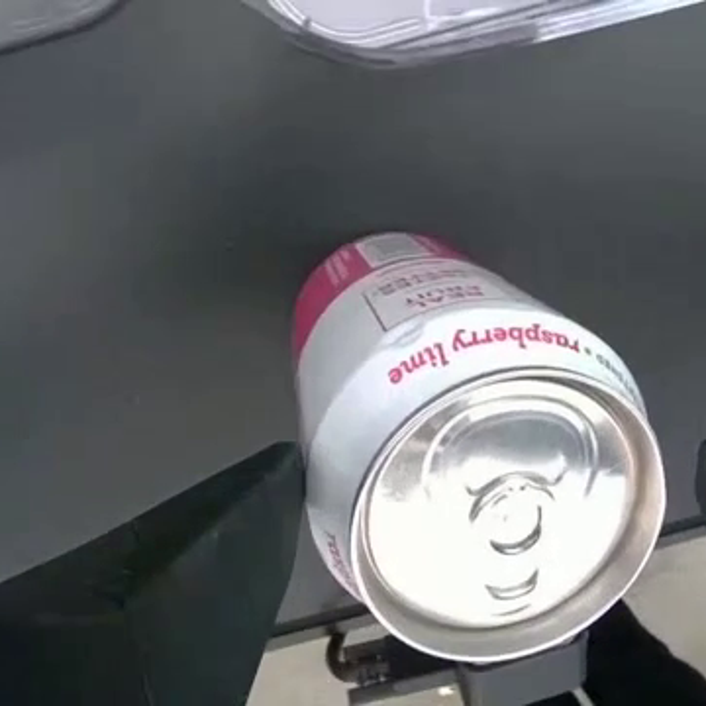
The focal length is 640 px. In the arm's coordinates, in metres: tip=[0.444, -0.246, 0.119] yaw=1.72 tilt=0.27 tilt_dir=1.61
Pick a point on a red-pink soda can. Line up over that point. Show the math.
Red-pink soda can: at (477, 489)
Spot straight below the gripper: (501, 470)
Error right in the image ~ -0.006 m
Error up in the image ~ -0.001 m
Image right, in the arm's axes = (cos(yaw), sin(yaw)) = (cos(1.72), sin(1.72)) = (-0.149, 0.989)
Image up, in the arm's axes = (-sin(yaw), cos(yaw)) = (-0.989, -0.149)
Move = error right * image right + error up * image up = -0.006 * (-0.149, 0.989) + (-0.001) * (-0.989, -0.149) = (0.002, -0.006) m
Target = tip + move = (0.444, -0.246) + (0.002, -0.006) = (0.446, -0.252) m
Length of the move = sqrt(0.002**2 + (-0.006)**2) = 0.006 m
Already lined up (within 0.02 m)? 0.006 < 0.02, so yes
